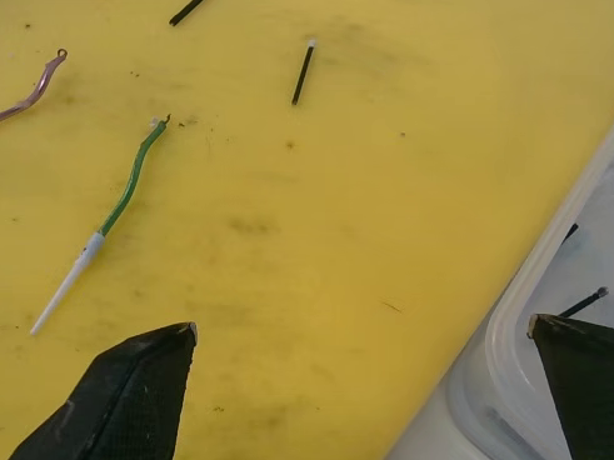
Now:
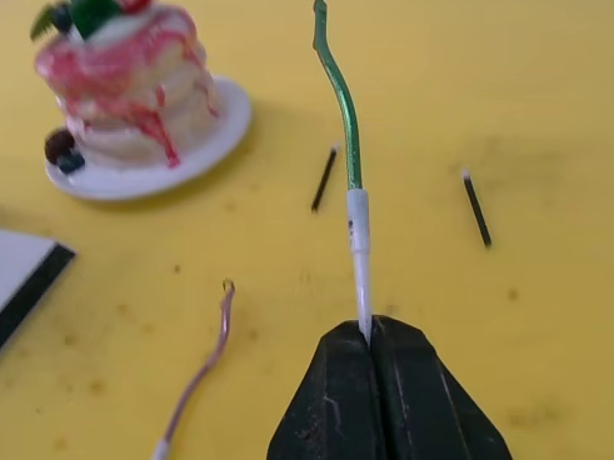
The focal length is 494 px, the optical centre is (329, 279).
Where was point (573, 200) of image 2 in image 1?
[383, 98]
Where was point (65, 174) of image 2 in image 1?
out of view
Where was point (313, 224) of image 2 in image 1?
[165, 36]
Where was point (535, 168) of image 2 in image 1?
[372, 63]
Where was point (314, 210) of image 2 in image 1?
[172, 25]
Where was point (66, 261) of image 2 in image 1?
out of view
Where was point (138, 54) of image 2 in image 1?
out of view
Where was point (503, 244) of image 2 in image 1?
[306, 108]
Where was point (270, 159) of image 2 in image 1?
out of view
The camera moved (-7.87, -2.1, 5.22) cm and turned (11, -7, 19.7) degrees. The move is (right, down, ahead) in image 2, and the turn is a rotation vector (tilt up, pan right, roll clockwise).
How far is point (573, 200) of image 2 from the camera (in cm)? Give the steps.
Same point in image 1: (383, 98)
Lens distortion: small
Without the rotation = (383, 98) rotated by (-11, 7, -19.7) degrees = (393, 179)
Shift in x = 393 - 573 = -180 px
Pixels from centre = 393 - 329 = 64 px
Depth = (focal length · move right - pixels from centre · move ahead) / shift = (494 · (-7.87) - 64 · 5.22) / (-180) = (-3887.78 - 334.08) / (-180) = -4221.86 / (-180) = 23.5 cm
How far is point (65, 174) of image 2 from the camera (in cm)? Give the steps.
Same point in image 1: out of view, so can't triangulate
Estimated depth ≈ 27.4 cm
